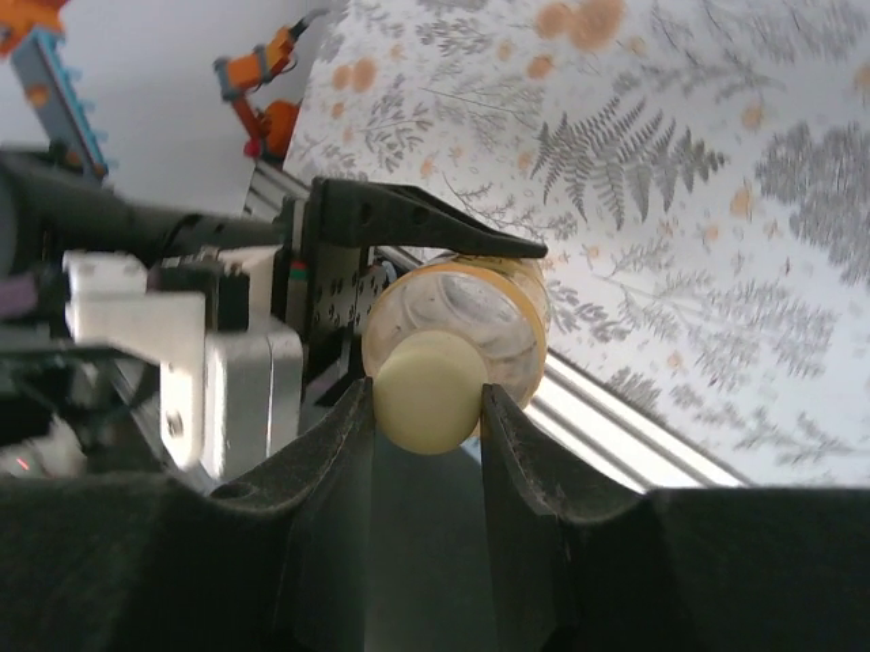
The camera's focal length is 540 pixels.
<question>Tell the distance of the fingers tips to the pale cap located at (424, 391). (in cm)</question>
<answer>Estimated at 1.3 centimetres.</answer>
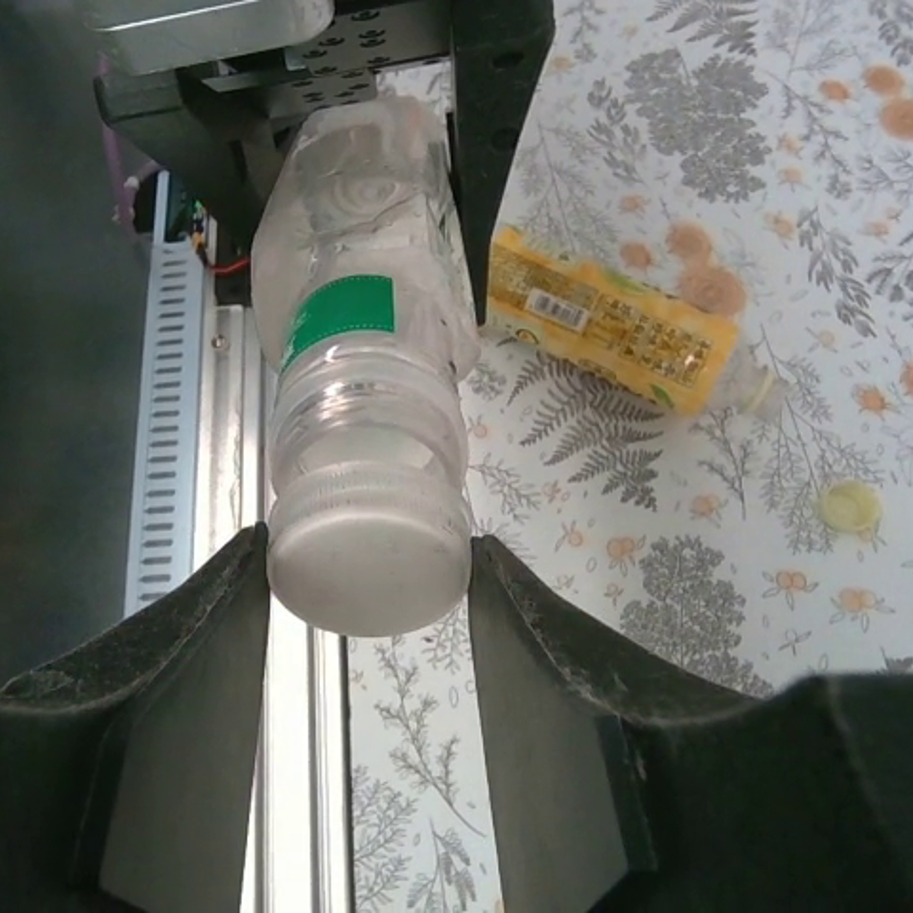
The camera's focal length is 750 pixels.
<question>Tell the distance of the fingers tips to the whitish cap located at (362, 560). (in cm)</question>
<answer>Estimated at 0.9 centimetres.</answer>
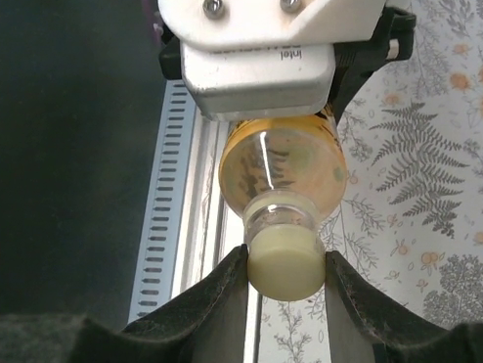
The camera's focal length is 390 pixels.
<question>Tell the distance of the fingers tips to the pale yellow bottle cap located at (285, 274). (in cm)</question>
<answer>Estimated at 1.1 centimetres.</answer>
